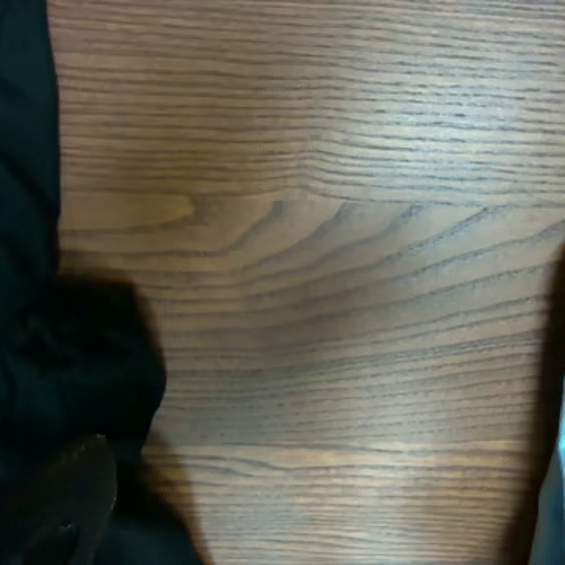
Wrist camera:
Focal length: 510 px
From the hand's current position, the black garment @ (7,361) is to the left.
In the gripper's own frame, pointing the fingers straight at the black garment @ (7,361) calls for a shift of 14 cm to the left and 5 cm down.
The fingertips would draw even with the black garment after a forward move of 10 cm.
